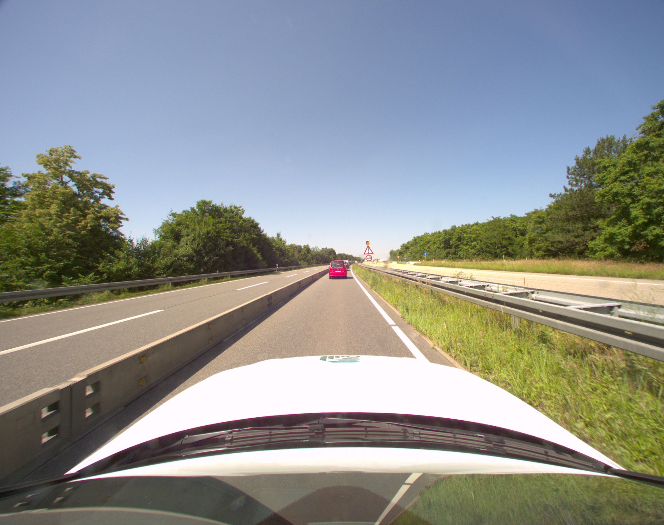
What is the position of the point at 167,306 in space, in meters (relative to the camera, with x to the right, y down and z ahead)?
(-6.14, 1.63, 9.04)

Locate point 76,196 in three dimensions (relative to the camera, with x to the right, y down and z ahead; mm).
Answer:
(-16856, -4101, 16102)

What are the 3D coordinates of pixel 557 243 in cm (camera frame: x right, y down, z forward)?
(2643, -204, 2981)

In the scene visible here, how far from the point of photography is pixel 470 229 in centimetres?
6047

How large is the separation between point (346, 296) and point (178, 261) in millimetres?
14823

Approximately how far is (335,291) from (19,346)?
405 inches

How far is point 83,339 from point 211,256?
63.8 ft

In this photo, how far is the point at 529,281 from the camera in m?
11.5

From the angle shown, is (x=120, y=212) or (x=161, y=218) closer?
(x=120, y=212)

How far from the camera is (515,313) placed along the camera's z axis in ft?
12.3

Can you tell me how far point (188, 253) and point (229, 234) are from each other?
632 cm

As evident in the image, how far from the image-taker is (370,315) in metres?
7.14

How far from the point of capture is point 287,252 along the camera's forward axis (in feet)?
209

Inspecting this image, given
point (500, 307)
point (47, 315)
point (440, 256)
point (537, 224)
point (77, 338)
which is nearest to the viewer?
point (500, 307)

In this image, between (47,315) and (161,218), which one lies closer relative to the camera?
(47,315)

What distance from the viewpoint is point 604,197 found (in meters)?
18.7

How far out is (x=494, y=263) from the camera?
86.3 feet

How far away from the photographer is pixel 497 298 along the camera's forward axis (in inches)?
162

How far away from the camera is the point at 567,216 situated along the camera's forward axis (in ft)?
93.1

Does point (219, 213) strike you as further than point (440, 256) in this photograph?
No

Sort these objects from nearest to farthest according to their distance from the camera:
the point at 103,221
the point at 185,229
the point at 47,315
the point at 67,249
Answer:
the point at 47,315
the point at 67,249
the point at 103,221
the point at 185,229

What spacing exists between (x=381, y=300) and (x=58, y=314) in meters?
10.9

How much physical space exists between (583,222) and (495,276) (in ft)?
71.9
